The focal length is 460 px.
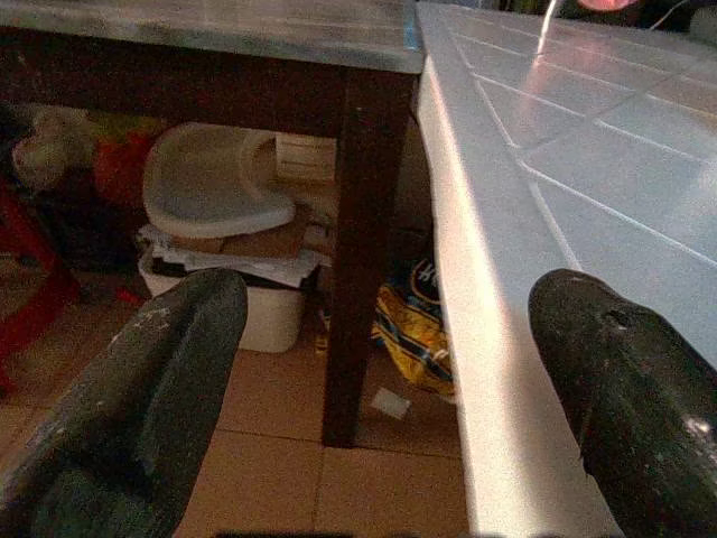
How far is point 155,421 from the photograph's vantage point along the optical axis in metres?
0.062

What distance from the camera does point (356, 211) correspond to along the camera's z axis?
47.6 centimetres

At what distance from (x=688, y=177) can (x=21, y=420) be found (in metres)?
1.031

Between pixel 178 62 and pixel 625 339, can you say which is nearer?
pixel 625 339

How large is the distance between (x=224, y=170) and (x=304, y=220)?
0.207 meters

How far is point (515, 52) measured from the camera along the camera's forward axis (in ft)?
1.335

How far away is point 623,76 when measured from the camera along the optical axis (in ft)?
1.244

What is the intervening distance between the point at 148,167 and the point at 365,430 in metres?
0.678

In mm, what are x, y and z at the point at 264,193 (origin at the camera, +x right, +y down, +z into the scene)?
(-205, -150, 881)

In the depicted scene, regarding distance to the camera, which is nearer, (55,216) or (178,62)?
(178,62)

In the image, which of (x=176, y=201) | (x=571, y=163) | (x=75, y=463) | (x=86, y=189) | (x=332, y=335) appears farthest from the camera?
(x=86, y=189)

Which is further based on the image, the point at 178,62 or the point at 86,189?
the point at 86,189

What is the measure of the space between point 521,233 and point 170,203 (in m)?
0.822

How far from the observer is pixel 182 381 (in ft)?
0.227

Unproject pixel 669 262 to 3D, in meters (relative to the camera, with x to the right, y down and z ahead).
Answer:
(0.105, -0.002, 0.157)

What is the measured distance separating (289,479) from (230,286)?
765 mm

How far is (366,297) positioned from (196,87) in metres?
0.298

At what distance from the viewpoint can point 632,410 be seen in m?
0.065

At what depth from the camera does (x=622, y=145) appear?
0.247 metres

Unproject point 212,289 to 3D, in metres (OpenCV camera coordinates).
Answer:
(-0.029, 0.004, 0.083)

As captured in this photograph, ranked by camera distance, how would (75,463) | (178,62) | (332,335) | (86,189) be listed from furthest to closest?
(86,189) → (332,335) → (178,62) → (75,463)

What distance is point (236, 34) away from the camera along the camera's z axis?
368mm

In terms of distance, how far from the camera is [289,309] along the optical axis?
2.834 feet
